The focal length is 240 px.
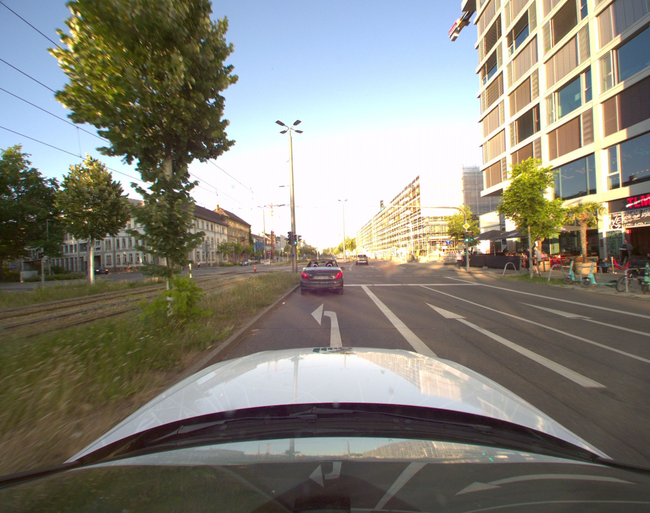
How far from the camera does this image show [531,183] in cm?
1277

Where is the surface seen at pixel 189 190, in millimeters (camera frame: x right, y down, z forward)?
(-2742, -1242, 4753)

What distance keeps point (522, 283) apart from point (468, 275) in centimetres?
451

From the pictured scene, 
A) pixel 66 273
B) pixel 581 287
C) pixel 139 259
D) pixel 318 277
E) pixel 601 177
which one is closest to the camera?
pixel 318 277

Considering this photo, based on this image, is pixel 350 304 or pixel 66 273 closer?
pixel 350 304

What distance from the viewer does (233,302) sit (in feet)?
21.7

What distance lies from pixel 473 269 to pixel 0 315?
25863 millimetres

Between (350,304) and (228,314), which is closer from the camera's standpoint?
(228,314)

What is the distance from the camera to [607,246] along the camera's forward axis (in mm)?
16611

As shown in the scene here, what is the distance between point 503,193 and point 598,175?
9734mm

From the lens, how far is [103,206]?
45.5 feet

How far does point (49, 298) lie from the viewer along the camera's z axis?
979cm

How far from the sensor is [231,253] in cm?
7119

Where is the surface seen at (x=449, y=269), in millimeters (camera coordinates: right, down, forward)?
(11097, 1352, 22592)

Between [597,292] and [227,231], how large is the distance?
77445 millimetres

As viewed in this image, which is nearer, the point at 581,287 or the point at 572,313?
the point at 572,313

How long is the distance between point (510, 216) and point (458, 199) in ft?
163

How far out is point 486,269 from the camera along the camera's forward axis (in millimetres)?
20670

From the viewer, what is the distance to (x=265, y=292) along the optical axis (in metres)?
8.39

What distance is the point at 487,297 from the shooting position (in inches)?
332

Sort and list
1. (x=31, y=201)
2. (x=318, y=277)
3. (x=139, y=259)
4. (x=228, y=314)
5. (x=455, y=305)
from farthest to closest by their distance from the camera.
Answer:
(x=139, y=259), (x=31, y=201), (x=318, y=277), (x=455, y=305), (x=228, y=314)

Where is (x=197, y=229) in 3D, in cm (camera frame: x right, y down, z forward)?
(-248, -48, 456)

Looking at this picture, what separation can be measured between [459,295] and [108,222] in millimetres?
19174
